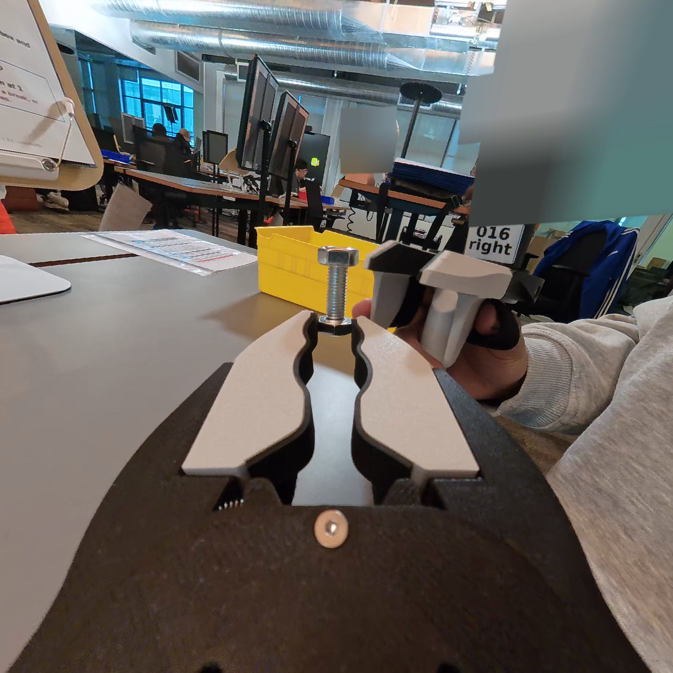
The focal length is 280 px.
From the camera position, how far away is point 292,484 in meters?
0.189

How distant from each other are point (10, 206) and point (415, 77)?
5.608 meters

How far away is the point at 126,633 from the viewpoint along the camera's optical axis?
0.129 ft

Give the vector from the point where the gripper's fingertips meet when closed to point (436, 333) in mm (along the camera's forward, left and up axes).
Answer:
(43, -68, -7)

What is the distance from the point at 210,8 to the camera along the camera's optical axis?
4.181 metres

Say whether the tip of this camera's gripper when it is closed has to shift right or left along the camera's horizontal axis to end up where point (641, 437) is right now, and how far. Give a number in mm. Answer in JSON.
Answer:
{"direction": "right", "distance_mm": 210}

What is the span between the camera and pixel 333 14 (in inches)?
145.32

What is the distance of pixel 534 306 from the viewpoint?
6.753 ft

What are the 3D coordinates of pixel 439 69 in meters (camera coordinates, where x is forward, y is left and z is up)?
(4.028, -1.473, 3.803)

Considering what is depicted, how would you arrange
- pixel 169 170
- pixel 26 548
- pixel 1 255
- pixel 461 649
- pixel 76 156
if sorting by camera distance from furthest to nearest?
pixel 169 170 → pixel 1 255 → pixel 76 156 → pixel 26 548 → pixel 461 649

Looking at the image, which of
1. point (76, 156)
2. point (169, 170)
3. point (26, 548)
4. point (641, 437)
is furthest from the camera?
point (169, 170)

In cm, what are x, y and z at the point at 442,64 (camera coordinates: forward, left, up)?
(397.0, -149.6, 382.7)

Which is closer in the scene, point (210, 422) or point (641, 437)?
point (210, 422)

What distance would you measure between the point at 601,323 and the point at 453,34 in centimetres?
482.4

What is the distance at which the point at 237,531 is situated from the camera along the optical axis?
5.0 centimetres

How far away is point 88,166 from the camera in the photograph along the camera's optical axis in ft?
1.091

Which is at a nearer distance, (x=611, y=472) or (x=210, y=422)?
(x=210, y=422)

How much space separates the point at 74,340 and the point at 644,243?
5.270 meters

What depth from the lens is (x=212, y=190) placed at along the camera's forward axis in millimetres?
2145

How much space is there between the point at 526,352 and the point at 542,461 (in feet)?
4.253

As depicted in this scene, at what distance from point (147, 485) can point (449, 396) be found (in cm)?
7.8

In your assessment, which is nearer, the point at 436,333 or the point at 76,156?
the point at 436,333

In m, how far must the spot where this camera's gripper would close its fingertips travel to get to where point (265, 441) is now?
0.084

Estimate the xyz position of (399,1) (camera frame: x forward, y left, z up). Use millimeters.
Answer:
(3730, -831, 4425)

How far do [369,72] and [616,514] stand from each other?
244.85 inches

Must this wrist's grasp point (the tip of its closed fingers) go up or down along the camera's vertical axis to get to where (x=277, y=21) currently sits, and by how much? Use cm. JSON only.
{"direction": "up", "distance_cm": 450.9}

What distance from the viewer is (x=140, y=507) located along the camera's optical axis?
0.057 metres
